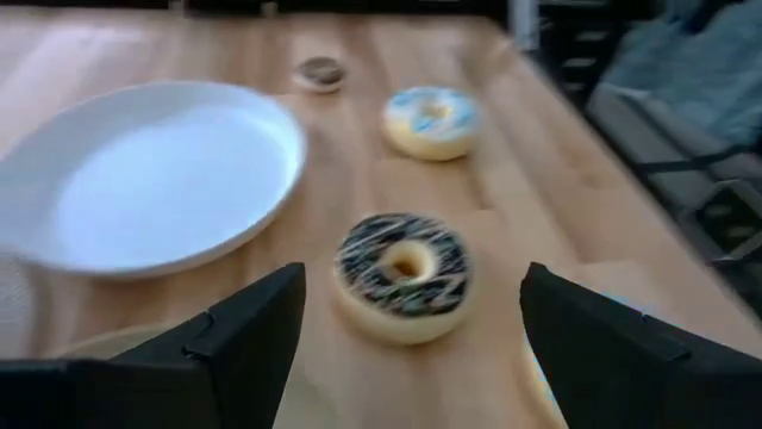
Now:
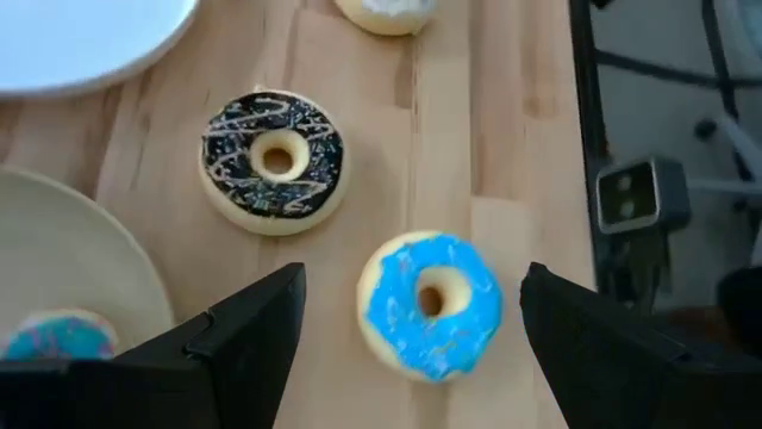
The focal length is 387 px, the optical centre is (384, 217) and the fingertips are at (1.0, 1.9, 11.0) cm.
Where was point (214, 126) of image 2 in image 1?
[344, 251]
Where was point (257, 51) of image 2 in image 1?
[349, 197]
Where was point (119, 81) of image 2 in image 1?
[250, 238]
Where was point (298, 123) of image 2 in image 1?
[413, 232]
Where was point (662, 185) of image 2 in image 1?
[755, 201]
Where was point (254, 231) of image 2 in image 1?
[405, 341]
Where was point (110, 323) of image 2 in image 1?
out of view
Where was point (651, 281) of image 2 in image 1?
out of view
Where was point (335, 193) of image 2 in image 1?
[470, 283]
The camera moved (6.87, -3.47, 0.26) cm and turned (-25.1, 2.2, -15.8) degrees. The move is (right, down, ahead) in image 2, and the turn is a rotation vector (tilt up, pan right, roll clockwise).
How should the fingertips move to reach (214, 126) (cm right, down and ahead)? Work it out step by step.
In image 1: (344, 251)
Lens distortion: small
With the camera's turn undone = (344, 251) rotated by (25.1, -2.2, 15.8) degrees = (342, 62)
Parallax in x = 342 − 214 = 128 px
Pixels from centre = 342 − 384 = -42 px
Depth = (focal length × move right − pixels from centre × move ahead) ÷ parallax = (387 × 6.87 − (-42) × 0.26) ÷ 128 = (2658.69 − (-10.92)) ÷ 128 = 2669.61 ÷ 128 = 20.9 cm
Right of the camera = (x − centre x) × depth ÷ focal length = (214 − 384) × 20.9 ÷ 387 = -9.2 cm
Down from the camera = (y − centre y) × depth ÷ focal length = (126 − 217) × 20.9 ÷ 387 = -4.9 cm
From the fingertips = (right, down, depth) − fingertips = (-9.2, -4.9, 20.9) − (1.0, 1.9, 11.0) = (-10.2, -6.8, 9.9) cm
If I closed now, would that point be between the fingertips? no
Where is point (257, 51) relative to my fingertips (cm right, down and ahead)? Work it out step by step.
In image 1: (349, 197)
Lens distortion: small
With the camera's turn undone = (349, 197) rotated by (25.1, -2.2, 15.8) degrees = (362, 0)
Parallax in x = 362 − 257 = 105 px
Pixels from centre = 362 − 384 = -22 px
Depth = (focal length × move right − pixels from centre × move ahead) ÷ parallax = (387 × 6.87 − (-22) × 0.26) ÷ 105 = (2658.69 − (-5.72)) ÷ 105 = 2664.41 ÷ 105 = 25.4 cm
Right of the camera = (x − centre x) × depth ÷ focal length = (257 − 384) × 25.4 ÷ 387 = -8.3 cm
Down from the camera = (y − centre y) × depth ÷ focal length = (51 − 217) × 25.4 ÷ 387 = -10.9 cm
From the fingertips = (right, down, depth) − fingertips = (-8.3, -10.9, 25.4) − (1.0, 1.9, 11.0) = (-9.3, -12.8, 14.4) cm
If I closed now, would that point be between the fingertips? no
